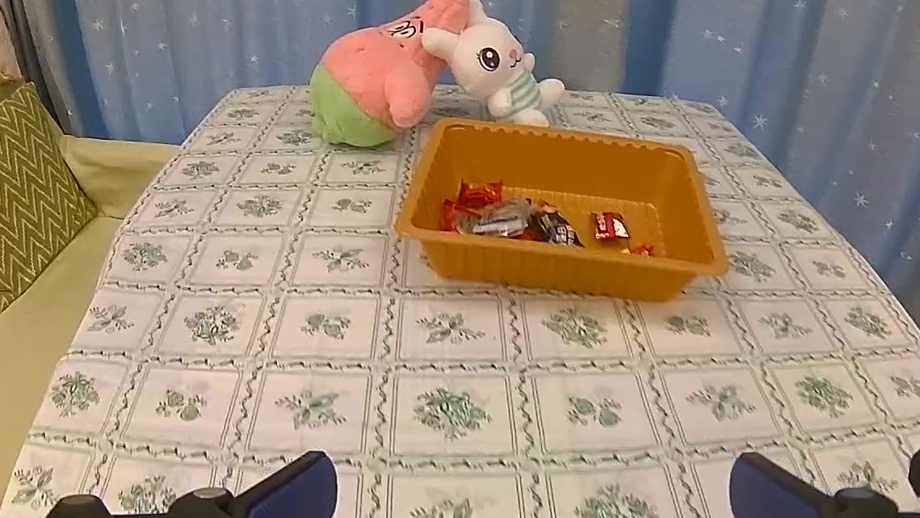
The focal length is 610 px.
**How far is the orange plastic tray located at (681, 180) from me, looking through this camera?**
59.1 centimeters

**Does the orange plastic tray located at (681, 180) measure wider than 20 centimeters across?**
yes

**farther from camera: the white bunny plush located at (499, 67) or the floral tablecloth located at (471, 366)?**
the white bunny plush

